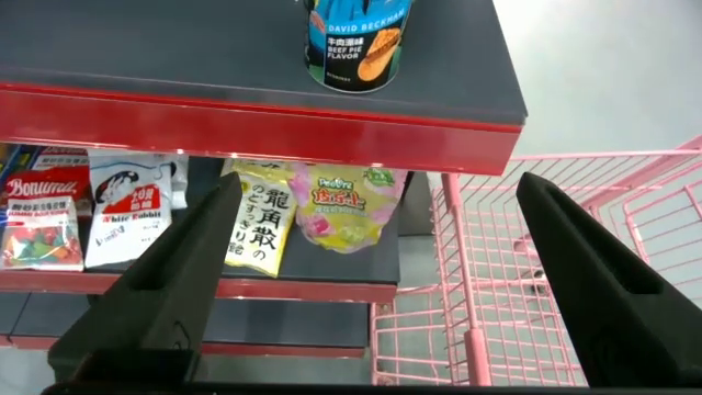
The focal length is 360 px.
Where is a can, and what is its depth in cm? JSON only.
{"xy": [354, 26], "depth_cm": 19.7}
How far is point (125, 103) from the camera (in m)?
0.227
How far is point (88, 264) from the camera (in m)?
0.576
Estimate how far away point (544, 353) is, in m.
1.023
